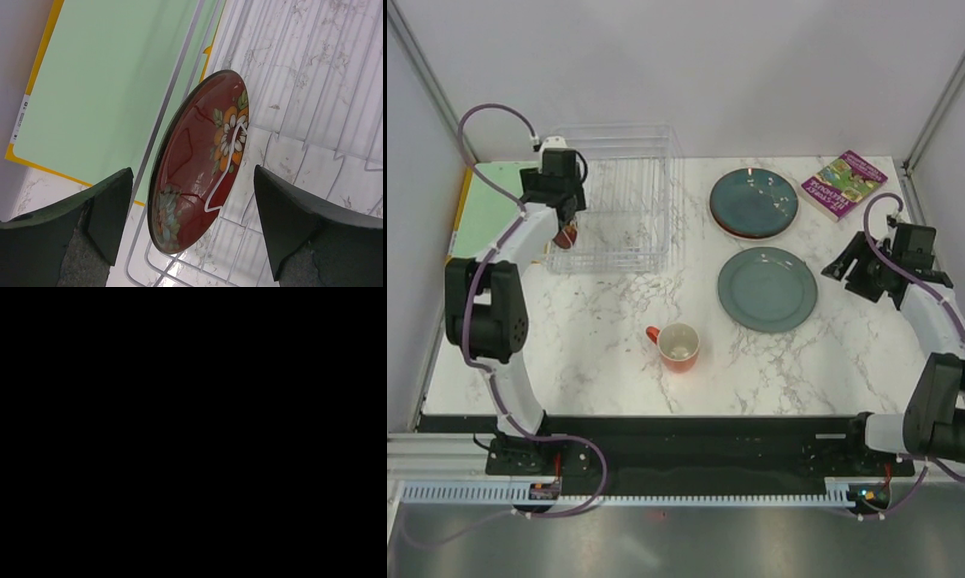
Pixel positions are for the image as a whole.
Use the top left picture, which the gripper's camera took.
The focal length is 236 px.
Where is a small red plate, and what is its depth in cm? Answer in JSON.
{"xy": [200, 162], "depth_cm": 20.5}
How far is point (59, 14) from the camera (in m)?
0.326
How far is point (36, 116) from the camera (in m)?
0.319
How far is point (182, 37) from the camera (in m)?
0.300
